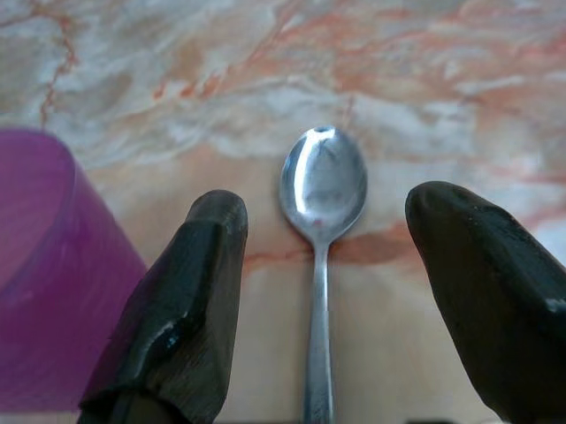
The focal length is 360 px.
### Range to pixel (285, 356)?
Looking through the camera, pixel (285, 356) is about 0.128 meters away.

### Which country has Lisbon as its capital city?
Portugal

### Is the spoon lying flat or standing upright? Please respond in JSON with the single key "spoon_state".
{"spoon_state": "lying flat"}

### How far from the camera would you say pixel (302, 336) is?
Relative to the camera, pixel (302, 336) sits at a depth of 0.132 meters.

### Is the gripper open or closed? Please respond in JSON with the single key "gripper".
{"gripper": "open"}

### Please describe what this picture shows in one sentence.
A metal spoon lies on a marbled surface between two dark gripper fingers, with part of a purple object visible at the left.

